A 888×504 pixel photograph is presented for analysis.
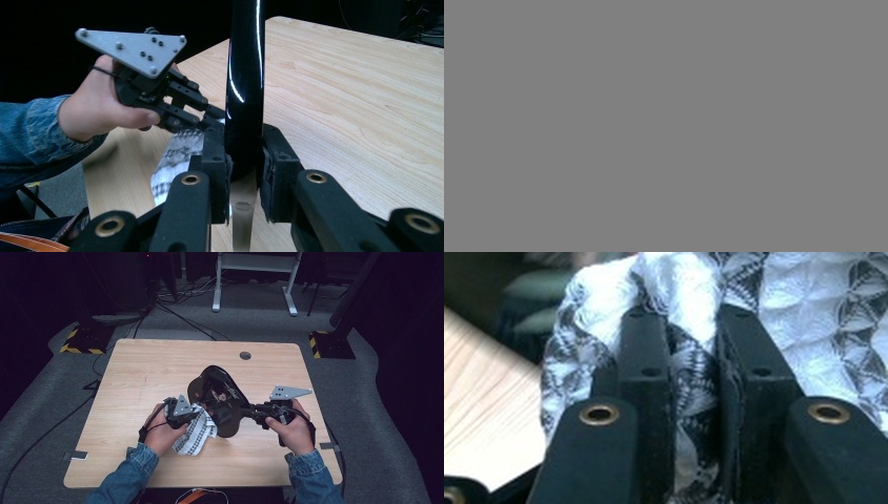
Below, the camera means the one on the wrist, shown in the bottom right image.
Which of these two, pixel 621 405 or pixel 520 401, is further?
pixel 520 401

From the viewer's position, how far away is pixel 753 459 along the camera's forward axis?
8.4 cm

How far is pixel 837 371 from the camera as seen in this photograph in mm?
119

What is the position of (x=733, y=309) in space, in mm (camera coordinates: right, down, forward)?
(15, -16, 106)

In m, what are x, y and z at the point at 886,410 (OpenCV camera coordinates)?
(0.055, 0.008, 0.119)

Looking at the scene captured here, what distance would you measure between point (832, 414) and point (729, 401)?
0.065 feet

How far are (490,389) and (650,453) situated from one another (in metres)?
0.11

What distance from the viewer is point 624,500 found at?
0.187ft

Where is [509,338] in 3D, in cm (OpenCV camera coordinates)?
(-6.2, -1.5, 18.3)

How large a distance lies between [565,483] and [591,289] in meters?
0.06

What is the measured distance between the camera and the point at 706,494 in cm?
9.7

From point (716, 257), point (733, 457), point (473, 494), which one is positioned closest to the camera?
point (473, 494)

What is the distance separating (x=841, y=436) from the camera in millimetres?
69

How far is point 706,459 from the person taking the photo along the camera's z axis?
97 mm

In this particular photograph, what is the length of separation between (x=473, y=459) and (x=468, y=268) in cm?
9.2

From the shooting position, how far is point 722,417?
0.311ft

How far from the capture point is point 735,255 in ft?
0.35

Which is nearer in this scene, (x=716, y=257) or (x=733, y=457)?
(x=733, y=457)

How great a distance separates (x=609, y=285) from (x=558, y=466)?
0.189 feet

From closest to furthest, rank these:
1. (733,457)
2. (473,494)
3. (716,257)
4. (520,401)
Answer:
(473,494) → (733,457) → (716,257) → (520,401)

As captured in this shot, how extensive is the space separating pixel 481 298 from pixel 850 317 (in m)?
0.15

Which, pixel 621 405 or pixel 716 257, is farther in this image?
pixel 716 257

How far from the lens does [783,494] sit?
82 millimetres
